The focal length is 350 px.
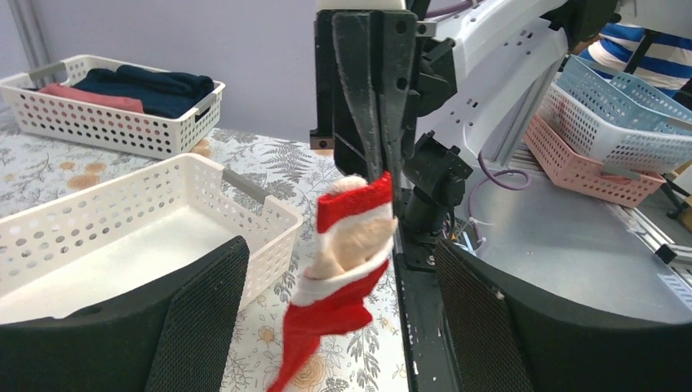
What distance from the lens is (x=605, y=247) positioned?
0.632m

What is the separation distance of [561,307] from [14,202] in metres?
0.622

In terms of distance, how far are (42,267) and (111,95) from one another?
1.096 feet

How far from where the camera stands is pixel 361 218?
0.176 m

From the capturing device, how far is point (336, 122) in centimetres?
24.2

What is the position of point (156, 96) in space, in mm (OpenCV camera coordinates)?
(-363, -195, 661)

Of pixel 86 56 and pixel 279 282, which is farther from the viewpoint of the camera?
pixel 86 56

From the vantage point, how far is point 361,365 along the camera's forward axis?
1.207 ft

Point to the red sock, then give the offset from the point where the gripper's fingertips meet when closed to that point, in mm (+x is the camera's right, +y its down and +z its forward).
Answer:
[347, 269], offset (2, 17, 30)

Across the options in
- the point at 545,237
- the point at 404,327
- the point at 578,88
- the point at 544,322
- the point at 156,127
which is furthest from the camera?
the point at 578,88

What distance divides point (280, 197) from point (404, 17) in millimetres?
415

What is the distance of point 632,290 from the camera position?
0.547 meters

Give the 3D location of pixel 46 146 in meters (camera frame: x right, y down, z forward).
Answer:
(-0.495, -0.087, 0.571)

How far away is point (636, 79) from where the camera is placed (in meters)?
0.871

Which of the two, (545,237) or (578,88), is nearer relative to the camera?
(545,237)

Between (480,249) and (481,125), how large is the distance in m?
0.209

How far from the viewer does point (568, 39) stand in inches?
16.55

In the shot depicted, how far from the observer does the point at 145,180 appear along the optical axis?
1.445ft
